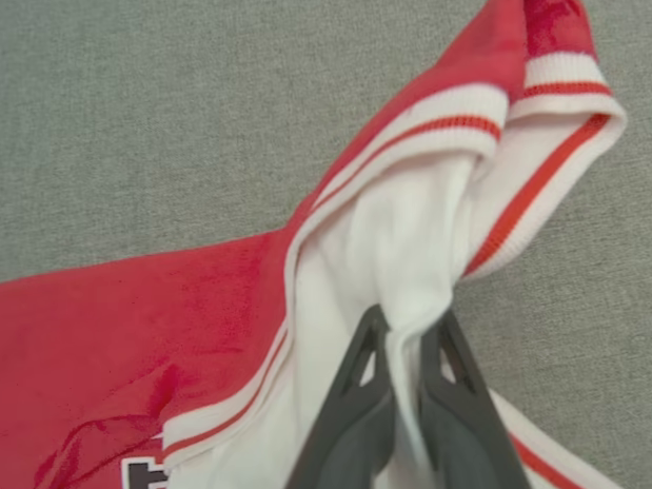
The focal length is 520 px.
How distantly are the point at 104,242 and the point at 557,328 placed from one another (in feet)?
0.599

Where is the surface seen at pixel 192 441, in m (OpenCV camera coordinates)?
(-0.039, 0.058, 0.155)

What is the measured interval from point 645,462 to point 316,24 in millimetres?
226

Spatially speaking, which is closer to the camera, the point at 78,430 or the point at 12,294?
the point at 78,430

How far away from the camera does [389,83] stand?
228 millimetres

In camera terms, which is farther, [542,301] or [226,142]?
[226,142]

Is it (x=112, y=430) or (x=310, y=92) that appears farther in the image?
(x=310, y=92)

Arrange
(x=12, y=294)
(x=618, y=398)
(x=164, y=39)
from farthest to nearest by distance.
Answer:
(x=164, y=39) > (x=12, y=294) > (x=618, y=398)

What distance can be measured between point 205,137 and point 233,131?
0.012 meters

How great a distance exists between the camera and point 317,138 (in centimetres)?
22.3

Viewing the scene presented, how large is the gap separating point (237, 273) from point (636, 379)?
157 mm

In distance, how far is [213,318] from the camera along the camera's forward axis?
198 mm

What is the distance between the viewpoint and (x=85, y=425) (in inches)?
7.58

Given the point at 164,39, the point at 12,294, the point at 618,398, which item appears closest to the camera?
the point at 618,398

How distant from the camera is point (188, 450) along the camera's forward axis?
6.03 inches

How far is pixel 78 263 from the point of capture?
22.0 cm

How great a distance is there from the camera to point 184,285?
0.676 ft

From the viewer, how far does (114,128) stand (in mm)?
237

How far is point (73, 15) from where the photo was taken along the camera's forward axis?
0.263 metres

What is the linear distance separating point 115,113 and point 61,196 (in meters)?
0.043

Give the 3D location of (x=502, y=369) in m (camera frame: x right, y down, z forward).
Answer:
(0.066, 0.047, 0.186)

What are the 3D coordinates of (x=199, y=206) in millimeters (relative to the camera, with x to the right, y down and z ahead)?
(-50, -15, 220)

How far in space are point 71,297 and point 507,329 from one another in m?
0.168
